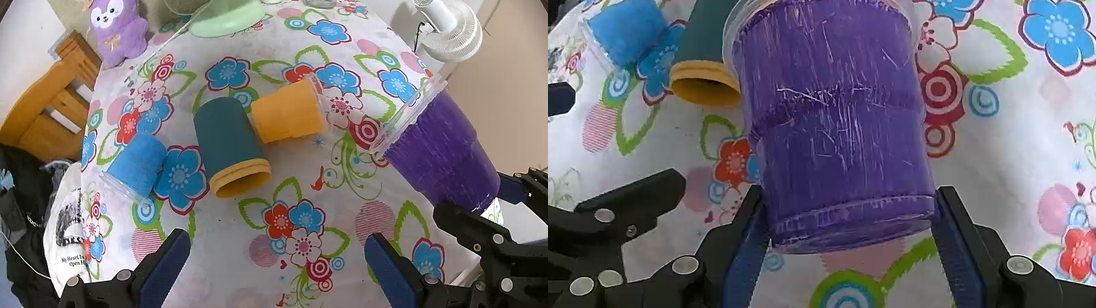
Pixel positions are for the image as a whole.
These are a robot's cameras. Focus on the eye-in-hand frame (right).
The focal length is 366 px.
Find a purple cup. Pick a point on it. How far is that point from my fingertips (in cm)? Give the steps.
Where the fingertips would meet: at (855, 202), depth: about 12.9 cm
Purple cup: at (830, 111), depth: about 9.5 cm
Forward = object depth - fingertip depth = 9.5 - 12.9 = -3.4 cm
Right of the fingertips: about -0.7 cm
Down from the fingertips: about -3.4 cm
Distance = sqrt(forward^2 + right^2 + down^2) = sqrt((-3.4)^2 + (-0.7)^2 + (-3.4)^2) = 4.9 cm
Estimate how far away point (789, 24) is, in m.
0.104
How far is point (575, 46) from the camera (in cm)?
37.9
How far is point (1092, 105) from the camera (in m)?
0.248
